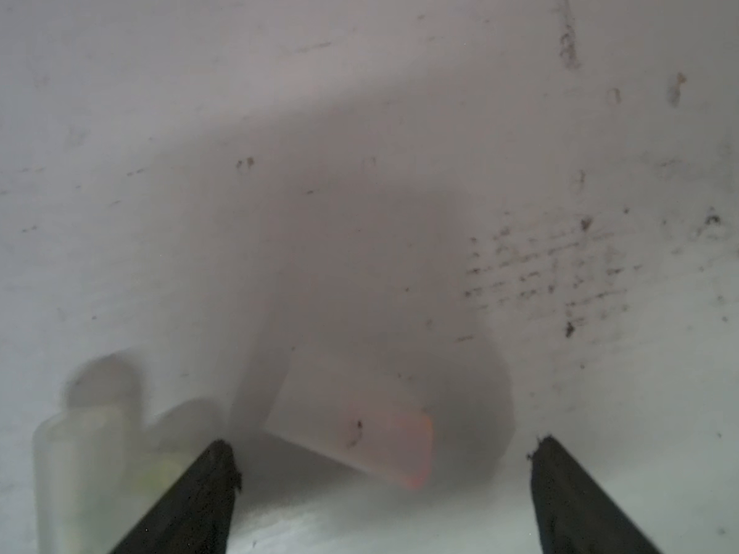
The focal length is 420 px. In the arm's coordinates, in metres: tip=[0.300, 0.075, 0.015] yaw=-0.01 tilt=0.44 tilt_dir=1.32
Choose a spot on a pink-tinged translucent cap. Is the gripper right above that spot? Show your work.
Pink-tinged translucent cap: pixel (352, 429)
Where the gripper would land: (378, 441)
Error right in the picture ≈ -0.007 m
Error up in the picture ≈ 0.003 m
Picture right, in the arm's axes = (cos(yaw), sin(yaw)) = (cos(-0.01), sin(-0.01)) = (1.000, -0.010)
Picture up, in the arm's axes = (-sin(yaw), cos(yaw)) = (0.010, 1.000)
Move = error right × picture right + error up × picture up = -0.007 × (1.000, -0.010) + 0.003 × (0.010, 1.000) = (-0.007, 0.003) m
Target = tip + move = (0.300, 0.075) + (-0.007, 0.003) = (0.293, 0.078) m
Length of the move = √((-0.007)² + 0.003²) = 0.008 m
Lined up (within 0.02 m)? 0.008 < 0.02, so yes
